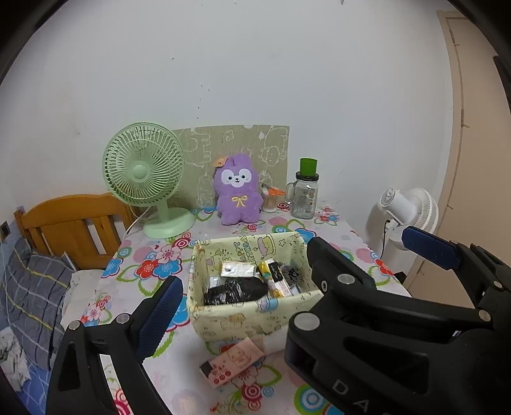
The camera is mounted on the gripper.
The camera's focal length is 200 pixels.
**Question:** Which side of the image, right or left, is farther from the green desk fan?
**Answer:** right

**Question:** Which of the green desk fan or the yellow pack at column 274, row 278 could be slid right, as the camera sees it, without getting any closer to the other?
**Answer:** the yellow pack

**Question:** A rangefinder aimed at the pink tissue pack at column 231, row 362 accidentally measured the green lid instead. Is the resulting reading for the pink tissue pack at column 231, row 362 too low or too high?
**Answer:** too high

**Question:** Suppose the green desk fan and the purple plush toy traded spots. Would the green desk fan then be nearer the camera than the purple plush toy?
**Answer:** no

